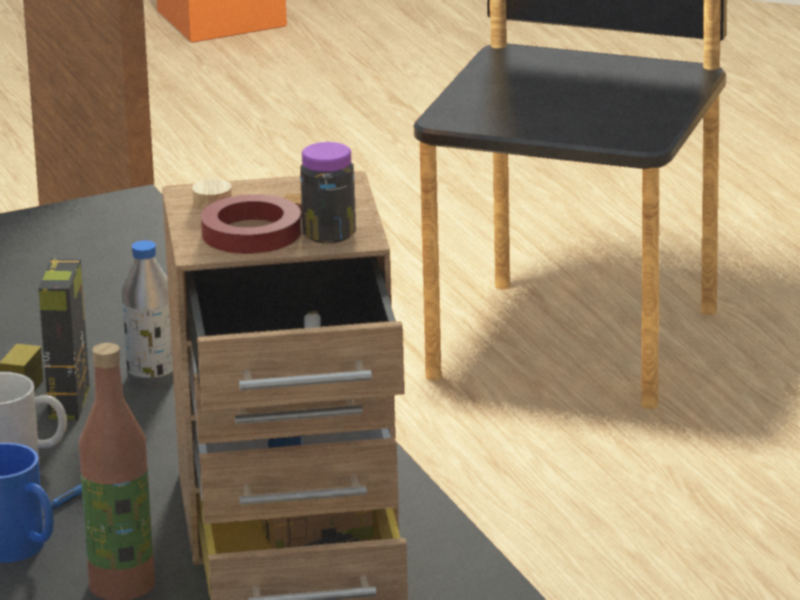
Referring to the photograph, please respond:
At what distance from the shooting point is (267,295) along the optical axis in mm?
4020

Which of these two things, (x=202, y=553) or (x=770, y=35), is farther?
(x=770, y=35)

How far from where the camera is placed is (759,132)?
6.913 m

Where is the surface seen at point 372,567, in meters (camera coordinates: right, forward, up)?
(-0.031, 3.950, -0.300)

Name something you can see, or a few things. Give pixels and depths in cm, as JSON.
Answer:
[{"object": "mug", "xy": [22, 504], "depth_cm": 409.1}]

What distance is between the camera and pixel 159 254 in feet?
16.072

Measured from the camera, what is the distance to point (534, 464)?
5.669 metres

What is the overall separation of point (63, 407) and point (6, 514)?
369 millimetres

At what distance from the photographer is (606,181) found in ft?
22.018

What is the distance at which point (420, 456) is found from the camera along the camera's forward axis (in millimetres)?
5705

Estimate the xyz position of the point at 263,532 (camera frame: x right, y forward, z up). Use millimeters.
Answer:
(-161, 4141, -273)

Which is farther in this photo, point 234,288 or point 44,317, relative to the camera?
point 44,317

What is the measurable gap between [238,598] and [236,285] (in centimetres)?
35.7

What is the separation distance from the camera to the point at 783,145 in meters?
6.849

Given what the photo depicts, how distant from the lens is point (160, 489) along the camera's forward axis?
426.8 centimetres

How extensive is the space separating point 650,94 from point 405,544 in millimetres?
2065

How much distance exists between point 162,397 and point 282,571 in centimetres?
61.0

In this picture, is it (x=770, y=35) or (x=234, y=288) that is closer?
(x=234, y=288)
